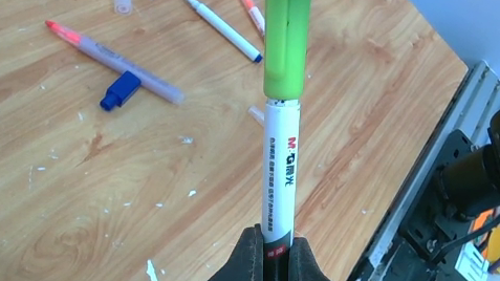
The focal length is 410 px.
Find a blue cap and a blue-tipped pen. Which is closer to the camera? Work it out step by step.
Blue cap: at (118, 92), depth: about 28.2 cm
Blue-tipped pen: at (222, 29), depth: about 36.5 cm
Comparison: 28.2 < 36.5
Closer to the camera: blue cap
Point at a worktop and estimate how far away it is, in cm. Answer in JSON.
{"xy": [65, 209], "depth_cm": 24.7}
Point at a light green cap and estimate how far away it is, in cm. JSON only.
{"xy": [286, 30], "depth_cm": 9.9}
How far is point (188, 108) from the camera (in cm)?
32.1
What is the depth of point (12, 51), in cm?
26.6
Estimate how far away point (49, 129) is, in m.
0.26
